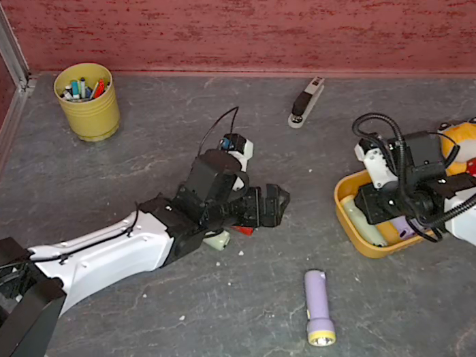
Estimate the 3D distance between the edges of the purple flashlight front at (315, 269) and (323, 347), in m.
0.127
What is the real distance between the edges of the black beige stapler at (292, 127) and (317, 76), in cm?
13.9
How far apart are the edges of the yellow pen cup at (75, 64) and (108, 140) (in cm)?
17.3
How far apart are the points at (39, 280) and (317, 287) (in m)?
0.544
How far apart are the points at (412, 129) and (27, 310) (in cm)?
93.0
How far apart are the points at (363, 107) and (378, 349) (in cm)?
54.9
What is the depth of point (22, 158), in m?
1.075
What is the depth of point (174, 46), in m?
1.196
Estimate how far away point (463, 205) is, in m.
0.566
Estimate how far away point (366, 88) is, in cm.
121.9
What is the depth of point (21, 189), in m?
1.029
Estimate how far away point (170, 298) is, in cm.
88.3
